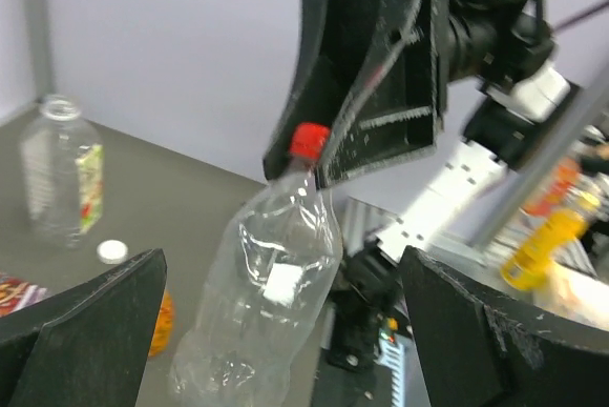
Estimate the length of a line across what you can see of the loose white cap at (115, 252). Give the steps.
Real size ≈ 4.5 cm
Opposite edges: (97, 252), (127, 252)
Size in the image = 127 − 97 = 30 px
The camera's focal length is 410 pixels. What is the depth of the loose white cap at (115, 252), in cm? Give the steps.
Distance from the camera = focal length × real size / size in the image = 410 × 4.5 / 30 = 61.5 cm
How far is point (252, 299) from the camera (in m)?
0.191
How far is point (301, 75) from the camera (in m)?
0.235
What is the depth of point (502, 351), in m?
0.079
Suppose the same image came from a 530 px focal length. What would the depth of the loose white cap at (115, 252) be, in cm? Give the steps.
Distance from the camera = focal length × real size / size in the image = 530 × 4.5 / 30 = 79.5 cm
